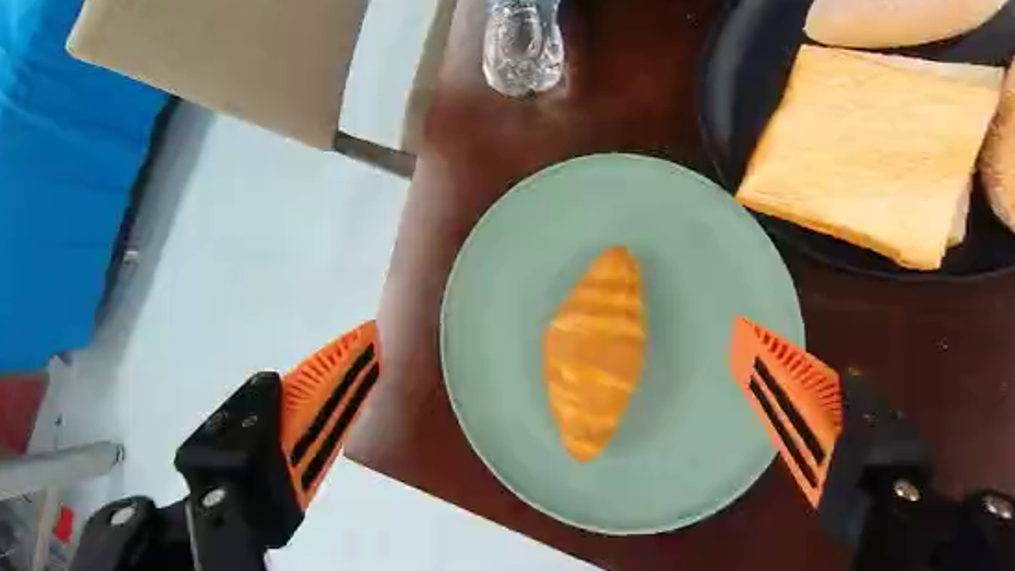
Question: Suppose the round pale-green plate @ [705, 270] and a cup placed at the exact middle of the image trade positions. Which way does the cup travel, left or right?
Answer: right

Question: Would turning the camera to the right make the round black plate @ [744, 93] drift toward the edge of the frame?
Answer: no

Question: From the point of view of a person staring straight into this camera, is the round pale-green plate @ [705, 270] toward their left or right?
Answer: left

